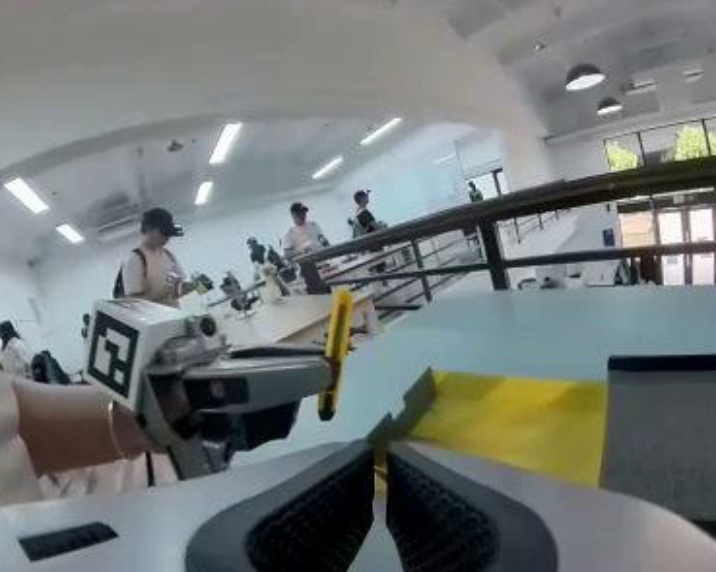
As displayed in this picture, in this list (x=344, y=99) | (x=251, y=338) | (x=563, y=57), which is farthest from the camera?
(x=563, y=57)

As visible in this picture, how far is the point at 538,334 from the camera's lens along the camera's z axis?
53.6 cm

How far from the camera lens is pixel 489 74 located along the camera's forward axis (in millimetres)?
3965

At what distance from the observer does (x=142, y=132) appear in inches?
63.04

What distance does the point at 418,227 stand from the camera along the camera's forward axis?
4.027 feet

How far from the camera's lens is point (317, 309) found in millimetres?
1483

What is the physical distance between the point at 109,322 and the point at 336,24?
11.442ft

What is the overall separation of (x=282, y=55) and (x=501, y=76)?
4093 mm

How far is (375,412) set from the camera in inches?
18.57

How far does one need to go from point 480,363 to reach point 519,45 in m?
5.446

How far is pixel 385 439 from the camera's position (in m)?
0.344

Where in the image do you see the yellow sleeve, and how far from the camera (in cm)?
[524,425], 31.0 cm

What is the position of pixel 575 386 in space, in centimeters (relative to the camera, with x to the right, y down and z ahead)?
(26.3, 12.3, 29.2)

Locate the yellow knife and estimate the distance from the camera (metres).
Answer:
(334, 351), 0.217 metres

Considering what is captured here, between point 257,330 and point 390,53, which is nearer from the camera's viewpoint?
point 257,330

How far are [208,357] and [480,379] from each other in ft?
1.117

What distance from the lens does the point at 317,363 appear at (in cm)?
20.3

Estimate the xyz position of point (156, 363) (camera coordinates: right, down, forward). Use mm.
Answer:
(-146, 55, 187)

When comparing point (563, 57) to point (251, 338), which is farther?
point (563, 57)
